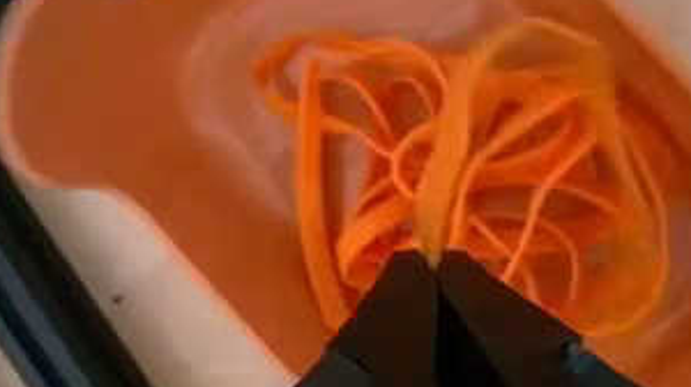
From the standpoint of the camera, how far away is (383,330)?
0.079 meters

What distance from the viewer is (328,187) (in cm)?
18.2

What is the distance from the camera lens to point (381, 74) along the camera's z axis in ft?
0.570

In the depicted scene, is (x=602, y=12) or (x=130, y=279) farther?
(x=130, y=279)

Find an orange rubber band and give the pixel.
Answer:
(454, 150)

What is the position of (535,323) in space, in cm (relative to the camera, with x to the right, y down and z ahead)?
(2.1, 1.4, 8.1)

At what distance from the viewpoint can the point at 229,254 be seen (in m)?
0.175

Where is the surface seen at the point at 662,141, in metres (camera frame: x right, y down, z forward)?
(0.071, -0.012, 0.164)

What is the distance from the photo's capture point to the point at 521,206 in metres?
0.161

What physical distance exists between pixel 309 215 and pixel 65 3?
0.071 m

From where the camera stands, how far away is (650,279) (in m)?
0.159

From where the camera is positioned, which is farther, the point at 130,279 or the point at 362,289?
the point at 130,279

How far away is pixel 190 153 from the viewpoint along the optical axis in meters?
0.187

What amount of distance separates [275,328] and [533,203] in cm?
6.3

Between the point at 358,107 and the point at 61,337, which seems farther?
the point at 61,337

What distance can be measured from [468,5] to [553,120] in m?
0.037

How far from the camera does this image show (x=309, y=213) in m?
0.178

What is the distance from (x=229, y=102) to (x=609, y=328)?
4.16 inches
